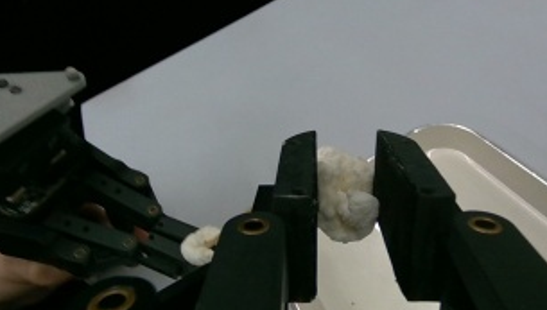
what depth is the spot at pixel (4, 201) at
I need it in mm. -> 210 mm
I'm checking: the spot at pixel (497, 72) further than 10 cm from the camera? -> yes
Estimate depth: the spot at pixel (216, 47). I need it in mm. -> 487 mm
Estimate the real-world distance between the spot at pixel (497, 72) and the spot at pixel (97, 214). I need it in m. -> 0.297 m
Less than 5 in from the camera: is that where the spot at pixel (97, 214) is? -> no
